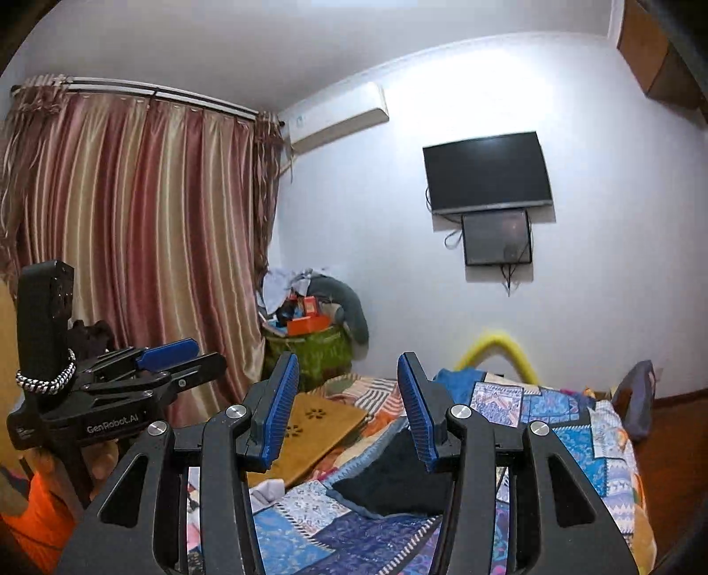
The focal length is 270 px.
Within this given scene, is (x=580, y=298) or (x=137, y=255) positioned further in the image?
(x=137, y=255)

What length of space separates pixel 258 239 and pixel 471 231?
157.8 cm

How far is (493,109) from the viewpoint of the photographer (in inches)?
47.95

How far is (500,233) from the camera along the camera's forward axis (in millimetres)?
1307

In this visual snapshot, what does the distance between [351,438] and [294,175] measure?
206.7 cm

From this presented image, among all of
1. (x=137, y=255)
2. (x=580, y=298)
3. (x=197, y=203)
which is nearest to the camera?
(x=580, y=298)

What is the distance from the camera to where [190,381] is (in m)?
0.15

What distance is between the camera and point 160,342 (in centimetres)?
128.7

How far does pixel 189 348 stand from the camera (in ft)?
0.69

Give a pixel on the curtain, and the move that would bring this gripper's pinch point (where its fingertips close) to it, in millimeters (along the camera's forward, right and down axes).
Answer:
[146,231], offset (1156, -1205, -414)

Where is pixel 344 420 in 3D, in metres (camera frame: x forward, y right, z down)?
(0.885, -0.006, 0.445)

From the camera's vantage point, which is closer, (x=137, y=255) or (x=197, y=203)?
(x=137, y=255)

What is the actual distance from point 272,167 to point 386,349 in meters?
1.77

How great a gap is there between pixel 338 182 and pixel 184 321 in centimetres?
144.8

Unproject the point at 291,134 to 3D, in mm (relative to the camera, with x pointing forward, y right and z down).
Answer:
(1966, -460, -1327)

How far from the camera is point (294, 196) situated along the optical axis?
7.205 feet

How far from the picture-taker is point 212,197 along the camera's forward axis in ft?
5.50

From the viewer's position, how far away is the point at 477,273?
148.0 cm
